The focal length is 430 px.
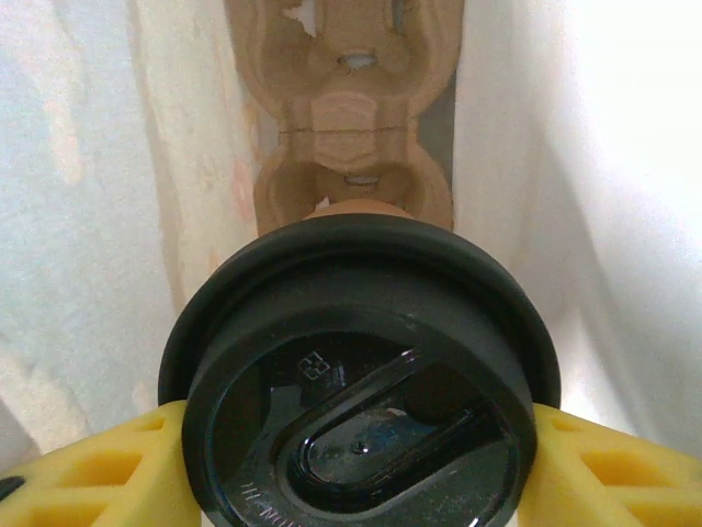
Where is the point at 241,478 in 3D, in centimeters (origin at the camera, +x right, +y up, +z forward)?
(-2.1, -3.9, 8.0)

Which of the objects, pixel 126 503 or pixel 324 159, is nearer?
pixel 126 503

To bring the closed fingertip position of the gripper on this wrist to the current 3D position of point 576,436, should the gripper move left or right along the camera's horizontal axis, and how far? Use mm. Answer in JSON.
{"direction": "right", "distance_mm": 38}

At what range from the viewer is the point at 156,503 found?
7.0 centimetres

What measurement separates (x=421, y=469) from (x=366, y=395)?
0.062 feet

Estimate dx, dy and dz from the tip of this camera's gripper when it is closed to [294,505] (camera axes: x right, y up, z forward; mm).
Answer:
(-13, -11, -11)

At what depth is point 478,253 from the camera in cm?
8.3

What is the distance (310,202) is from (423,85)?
0.086 metres

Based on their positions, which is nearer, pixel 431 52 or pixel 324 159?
pixel 431 52

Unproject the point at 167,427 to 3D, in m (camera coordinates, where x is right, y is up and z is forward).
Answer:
(-0.034, -0.030, 0.079)

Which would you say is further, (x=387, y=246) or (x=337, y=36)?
(x=337, y=36)

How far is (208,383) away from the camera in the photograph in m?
0.071

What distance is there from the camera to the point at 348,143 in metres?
0.211

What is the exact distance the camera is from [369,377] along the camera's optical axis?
0.074m

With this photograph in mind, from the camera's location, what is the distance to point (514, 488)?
7.8 centimetres

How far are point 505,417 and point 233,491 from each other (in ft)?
0.171

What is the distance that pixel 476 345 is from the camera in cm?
7.1

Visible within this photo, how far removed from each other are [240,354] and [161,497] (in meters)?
0.029

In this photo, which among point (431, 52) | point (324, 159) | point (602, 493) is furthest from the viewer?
point (324, 159)

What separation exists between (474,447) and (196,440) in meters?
0.049

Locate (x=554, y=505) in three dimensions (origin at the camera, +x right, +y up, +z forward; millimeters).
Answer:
(35, -41, 73)

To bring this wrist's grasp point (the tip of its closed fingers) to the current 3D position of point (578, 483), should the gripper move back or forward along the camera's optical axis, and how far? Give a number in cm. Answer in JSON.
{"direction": "back", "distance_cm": 2.8}

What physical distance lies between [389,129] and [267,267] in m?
0.154

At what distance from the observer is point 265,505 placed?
8.2 centimetres

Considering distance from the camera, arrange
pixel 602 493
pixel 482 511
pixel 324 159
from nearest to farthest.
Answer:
1. pixel 602 493
2. pixel 482 511
3. pixel 324 159

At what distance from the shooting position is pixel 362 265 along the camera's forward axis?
7.7 centimetres

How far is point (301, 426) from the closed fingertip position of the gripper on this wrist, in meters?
0.020
